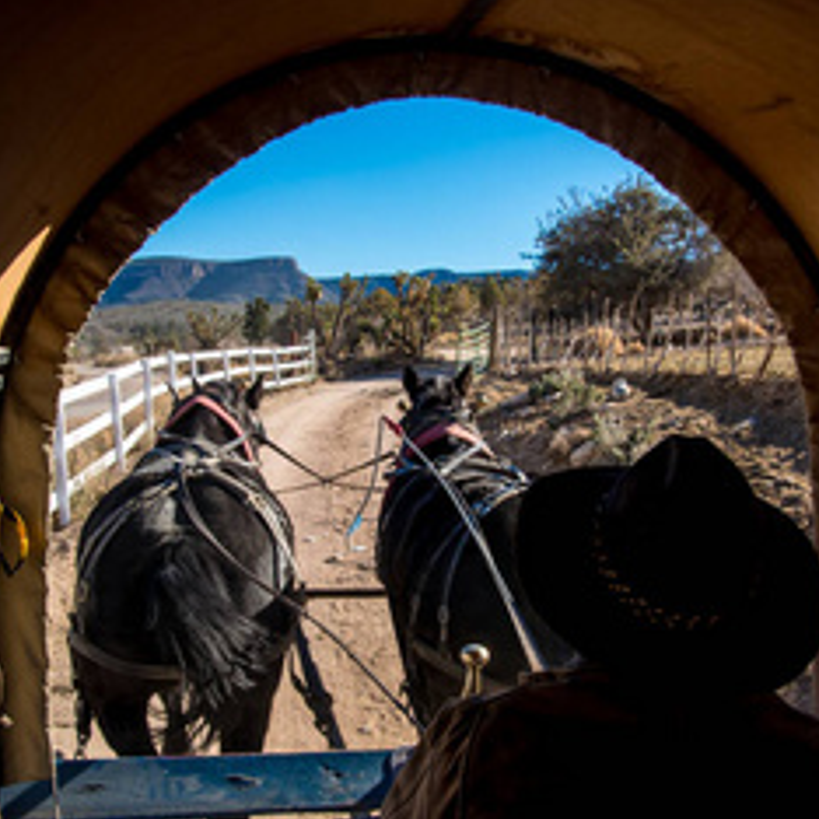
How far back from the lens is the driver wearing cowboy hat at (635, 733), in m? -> About 1.269 meters.
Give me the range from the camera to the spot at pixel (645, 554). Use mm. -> About 1289 millimeters.
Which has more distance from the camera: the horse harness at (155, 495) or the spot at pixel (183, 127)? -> The horse harness at (155, 495).
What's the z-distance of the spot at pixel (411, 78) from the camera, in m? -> About 2.085 meters.
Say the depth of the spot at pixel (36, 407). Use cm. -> About 212.4 centimeters.
